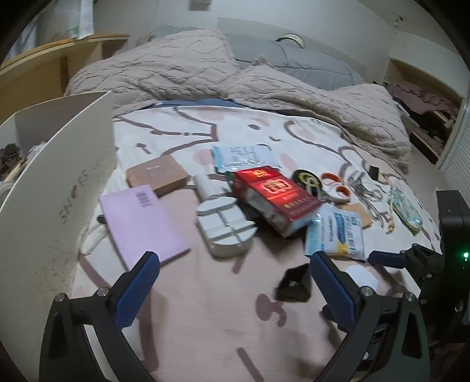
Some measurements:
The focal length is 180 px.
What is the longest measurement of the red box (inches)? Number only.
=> 3.6
